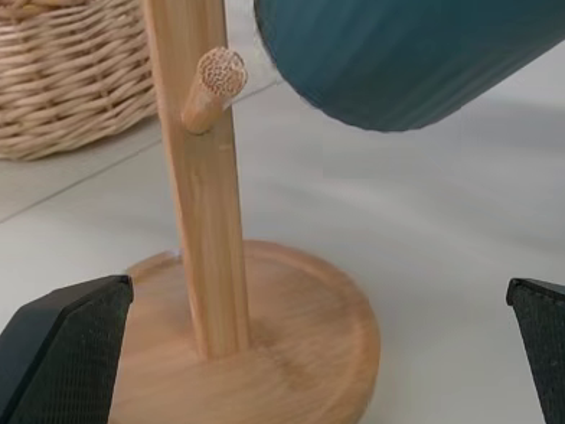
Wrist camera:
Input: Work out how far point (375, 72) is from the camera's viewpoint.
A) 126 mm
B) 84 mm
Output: A
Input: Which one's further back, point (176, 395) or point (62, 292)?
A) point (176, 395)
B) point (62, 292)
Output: A
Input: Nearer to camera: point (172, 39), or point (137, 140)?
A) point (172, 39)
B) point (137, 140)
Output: A
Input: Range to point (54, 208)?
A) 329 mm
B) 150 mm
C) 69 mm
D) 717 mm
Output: A
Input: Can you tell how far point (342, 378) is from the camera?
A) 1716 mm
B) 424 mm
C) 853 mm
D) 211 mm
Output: D
